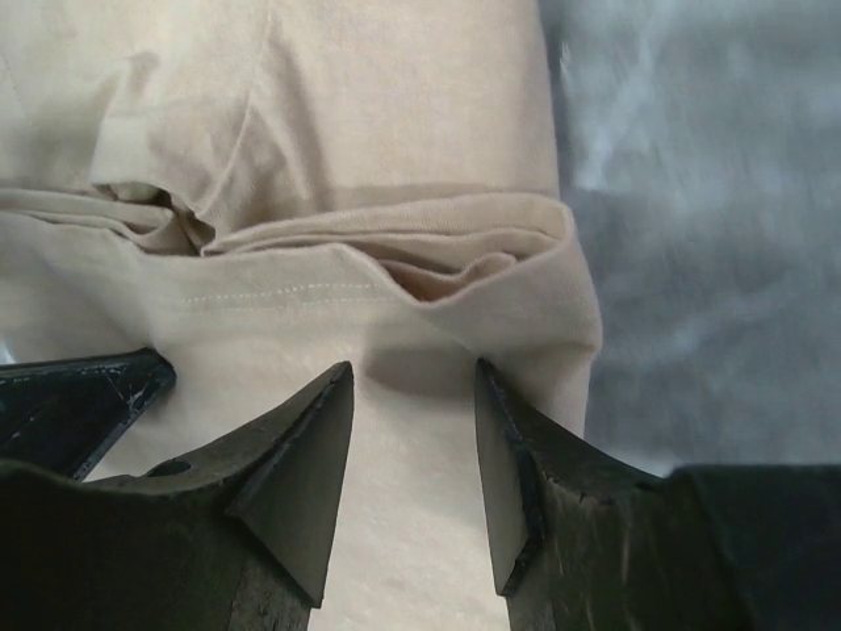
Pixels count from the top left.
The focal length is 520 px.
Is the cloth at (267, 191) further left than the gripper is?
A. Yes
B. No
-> A
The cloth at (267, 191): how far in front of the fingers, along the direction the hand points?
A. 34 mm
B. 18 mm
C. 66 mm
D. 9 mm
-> A
